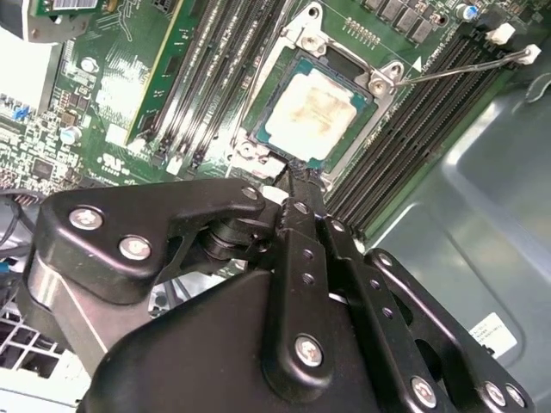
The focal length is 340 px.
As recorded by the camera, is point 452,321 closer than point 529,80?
Yes

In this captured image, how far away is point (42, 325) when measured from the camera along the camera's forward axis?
0.239ft

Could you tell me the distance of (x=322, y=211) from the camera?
0.141m

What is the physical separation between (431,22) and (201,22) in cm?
12.1

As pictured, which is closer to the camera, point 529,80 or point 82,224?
point 82,224

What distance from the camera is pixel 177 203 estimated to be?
90 millimetres

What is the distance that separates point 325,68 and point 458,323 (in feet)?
0.466

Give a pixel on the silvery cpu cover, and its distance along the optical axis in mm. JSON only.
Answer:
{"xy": [311, 110], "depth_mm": 195}

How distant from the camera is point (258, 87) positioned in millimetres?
194

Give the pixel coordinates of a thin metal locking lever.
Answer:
(456, 70)

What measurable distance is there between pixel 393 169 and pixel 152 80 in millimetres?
151

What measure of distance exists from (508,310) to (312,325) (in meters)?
0.124

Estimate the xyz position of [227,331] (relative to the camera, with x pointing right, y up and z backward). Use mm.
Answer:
(-9, -24, -65)

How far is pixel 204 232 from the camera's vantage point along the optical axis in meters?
0.109

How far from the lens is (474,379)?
83 millimetres

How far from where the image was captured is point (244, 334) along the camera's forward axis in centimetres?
6.7

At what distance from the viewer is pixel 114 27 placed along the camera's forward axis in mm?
176

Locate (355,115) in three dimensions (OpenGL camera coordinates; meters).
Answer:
(0.048, 0.053, -0.201)

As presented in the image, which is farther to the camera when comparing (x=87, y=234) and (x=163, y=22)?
(x=163, y=22)
